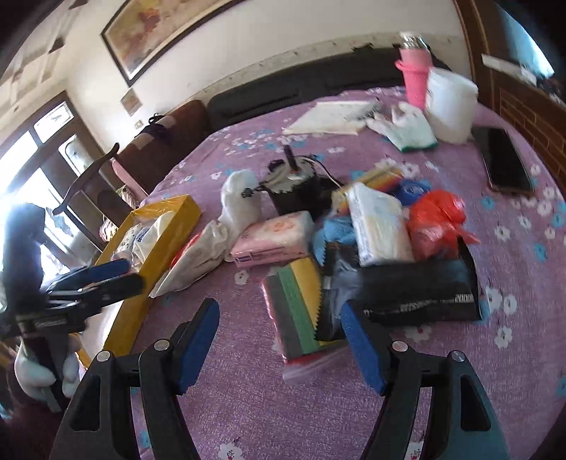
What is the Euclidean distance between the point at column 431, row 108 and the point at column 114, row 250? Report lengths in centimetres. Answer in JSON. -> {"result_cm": 65.6}
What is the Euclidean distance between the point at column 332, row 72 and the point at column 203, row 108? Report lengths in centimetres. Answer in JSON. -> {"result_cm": 119.9}
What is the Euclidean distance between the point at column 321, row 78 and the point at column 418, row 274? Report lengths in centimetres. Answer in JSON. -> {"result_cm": 147.6}
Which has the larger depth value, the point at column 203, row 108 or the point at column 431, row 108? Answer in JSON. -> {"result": "point at column 203, row 108"}
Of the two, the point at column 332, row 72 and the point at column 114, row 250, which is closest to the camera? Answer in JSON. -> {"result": "point at column 114, row 250"}
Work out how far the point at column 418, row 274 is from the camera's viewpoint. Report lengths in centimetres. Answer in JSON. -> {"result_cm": 11.8}
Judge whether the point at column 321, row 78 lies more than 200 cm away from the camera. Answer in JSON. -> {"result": false}
